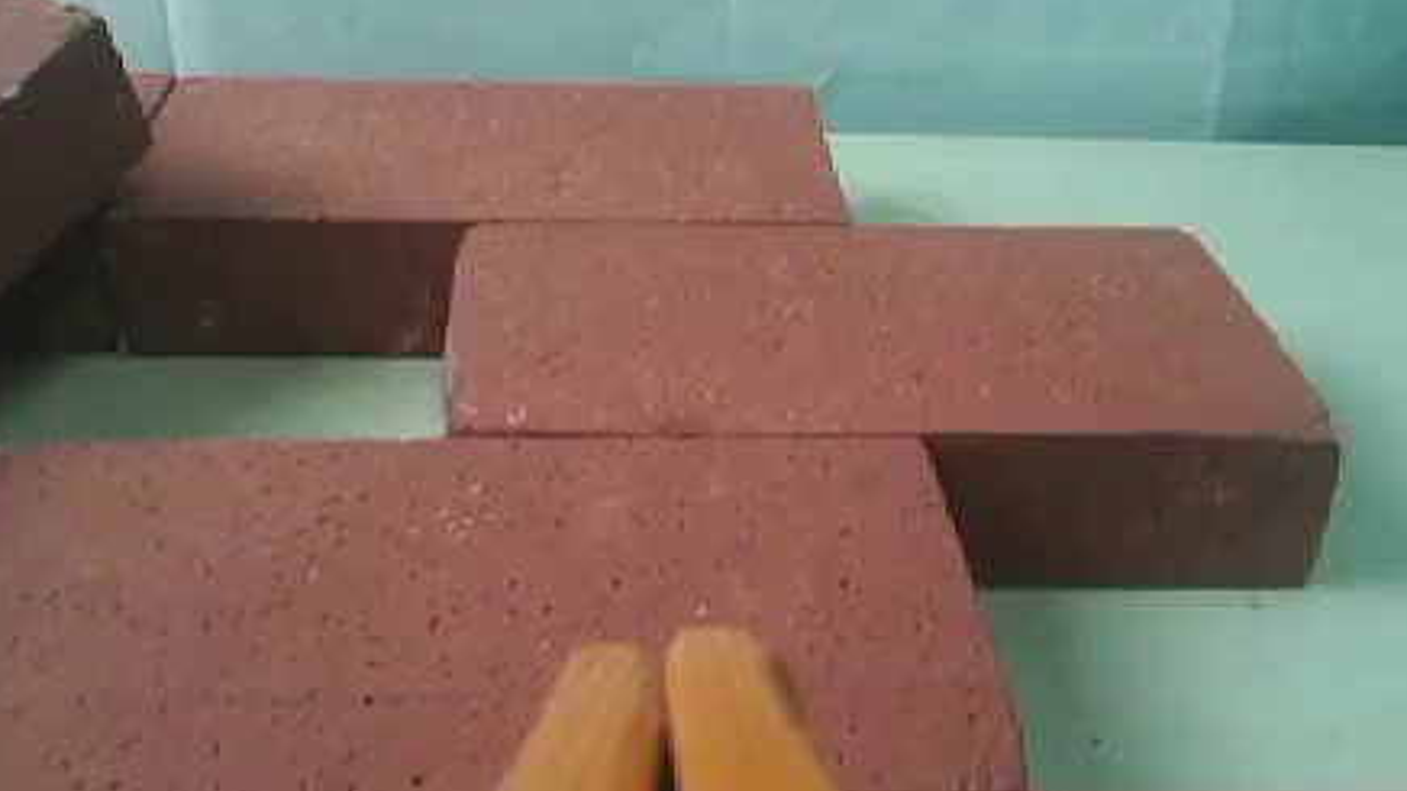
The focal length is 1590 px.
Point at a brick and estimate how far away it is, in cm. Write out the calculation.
Location: (1124, 434)
Opposite edges: (449, 398), (1323, 409)
Size in the image = sqrt((1323 - 449)^2 + (409 - 398)^2) = 874 px
True size: about 22.7 cm
Distance from the camera = focal length * true size / size in the image = 1590 * 22.7 / 874 = 41.3 cm
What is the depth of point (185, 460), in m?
0.379
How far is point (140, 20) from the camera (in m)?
0.696
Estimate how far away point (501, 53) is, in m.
0.700
